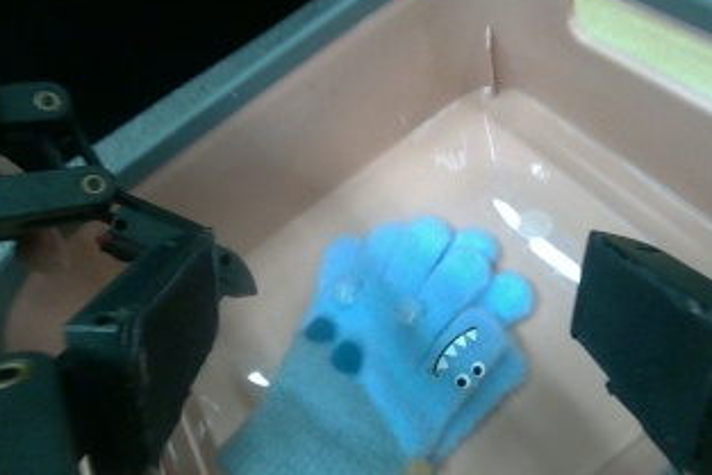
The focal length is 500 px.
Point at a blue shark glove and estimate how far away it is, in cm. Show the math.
Pixel: (403, 364)
Endpoints: (302, 332), (476, 423)
Size in pixels = √((476 − 302)² + (423 − 332)²) = 196 px
Real size ≈ 7.6 cm
Depth = focal length × real size / size in pixels = 500 × 7.6 / 196 = 19.4 cm
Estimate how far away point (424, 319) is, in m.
0.197
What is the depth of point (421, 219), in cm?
22.4
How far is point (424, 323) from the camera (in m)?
0.196
